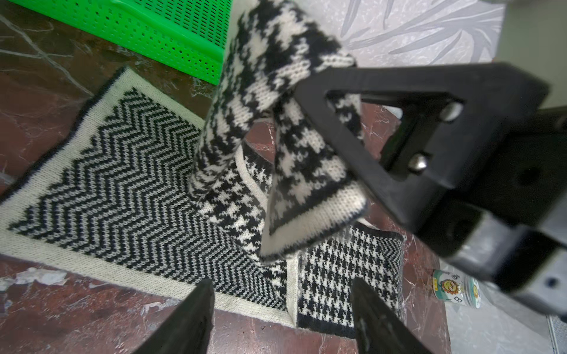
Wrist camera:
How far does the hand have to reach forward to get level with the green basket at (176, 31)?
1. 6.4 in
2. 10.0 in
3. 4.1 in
1
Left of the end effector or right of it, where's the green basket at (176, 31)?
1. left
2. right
1
